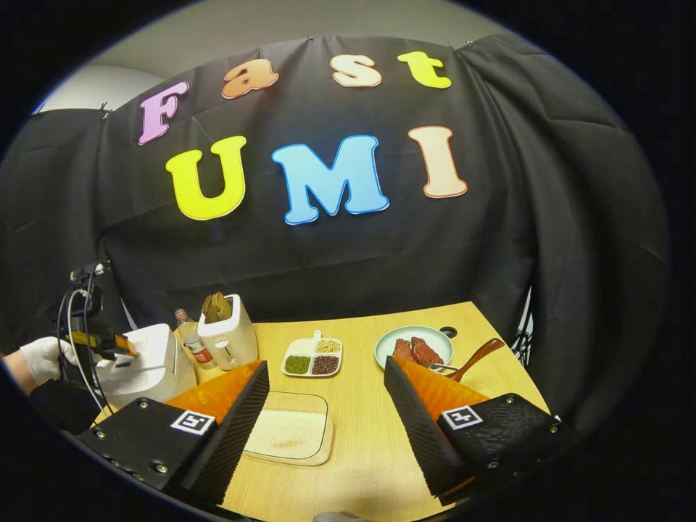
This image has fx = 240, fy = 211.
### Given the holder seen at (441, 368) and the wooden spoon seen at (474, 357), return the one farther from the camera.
the holder

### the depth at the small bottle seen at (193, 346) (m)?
0.479 metres

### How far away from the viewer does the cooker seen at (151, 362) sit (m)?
0.320 metres

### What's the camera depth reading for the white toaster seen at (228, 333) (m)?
0.480 metres

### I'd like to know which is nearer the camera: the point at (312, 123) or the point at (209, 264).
the point at (312, 123)

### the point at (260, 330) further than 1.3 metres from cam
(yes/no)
no

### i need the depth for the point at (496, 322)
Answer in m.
0.821 metres

